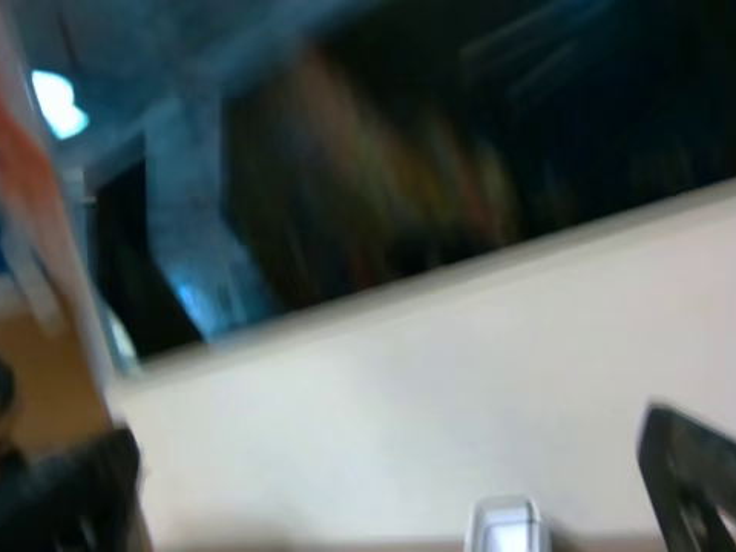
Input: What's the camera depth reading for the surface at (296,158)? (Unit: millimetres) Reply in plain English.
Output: 803 millimeters from the camera.
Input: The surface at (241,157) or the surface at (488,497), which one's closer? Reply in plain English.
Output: I'd say the surface at (488,497).
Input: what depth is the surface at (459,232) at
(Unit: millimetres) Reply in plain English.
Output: Roughly 699 millimeters.
